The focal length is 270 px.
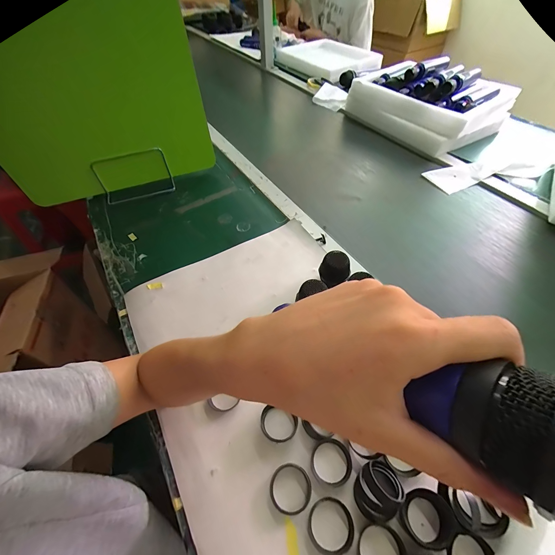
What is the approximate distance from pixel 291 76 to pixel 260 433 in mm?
1358

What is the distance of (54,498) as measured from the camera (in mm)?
211

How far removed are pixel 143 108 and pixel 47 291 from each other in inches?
26.78

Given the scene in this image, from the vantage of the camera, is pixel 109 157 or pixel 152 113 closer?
pixel 152 113

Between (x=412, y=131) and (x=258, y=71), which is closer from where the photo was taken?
(x=412, y=131)

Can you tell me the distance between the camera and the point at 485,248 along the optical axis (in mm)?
505

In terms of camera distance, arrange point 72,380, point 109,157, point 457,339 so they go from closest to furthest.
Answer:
point 457,339 → point 72,380 → point 109,157

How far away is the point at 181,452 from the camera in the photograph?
1.017 feet

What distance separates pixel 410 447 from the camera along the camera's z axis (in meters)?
0.12

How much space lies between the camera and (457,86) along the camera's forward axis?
2.234ft

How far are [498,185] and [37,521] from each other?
916mm

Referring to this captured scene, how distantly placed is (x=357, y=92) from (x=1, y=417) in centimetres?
97.0

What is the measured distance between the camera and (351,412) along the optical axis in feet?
0.39

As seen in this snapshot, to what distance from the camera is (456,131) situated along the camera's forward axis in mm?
639

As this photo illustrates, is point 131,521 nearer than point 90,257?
Yes

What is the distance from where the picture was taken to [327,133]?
88.6 cm

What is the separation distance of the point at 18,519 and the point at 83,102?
458 mm

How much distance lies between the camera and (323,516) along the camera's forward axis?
273mm

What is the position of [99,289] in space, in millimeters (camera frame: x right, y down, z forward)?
(-871, 58, 1304)

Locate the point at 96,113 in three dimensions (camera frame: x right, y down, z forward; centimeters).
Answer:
(-27.1, -24.5, 39.9)

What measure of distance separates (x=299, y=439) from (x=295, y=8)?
2.00 meters

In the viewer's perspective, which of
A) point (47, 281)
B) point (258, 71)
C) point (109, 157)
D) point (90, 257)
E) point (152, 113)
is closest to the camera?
point (152, 113)

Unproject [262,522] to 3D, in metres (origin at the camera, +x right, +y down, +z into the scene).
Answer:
(-0.015, 0.250, 0.272)
